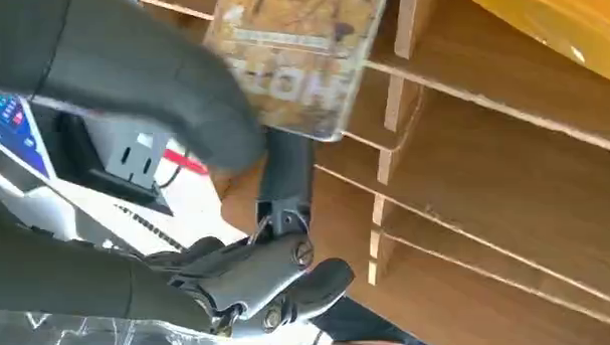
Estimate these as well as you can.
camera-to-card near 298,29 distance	4.4 inches
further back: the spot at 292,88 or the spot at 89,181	the spot at 89,181
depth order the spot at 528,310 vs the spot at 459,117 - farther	the spot at 528,310
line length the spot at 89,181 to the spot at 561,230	44.0 inches
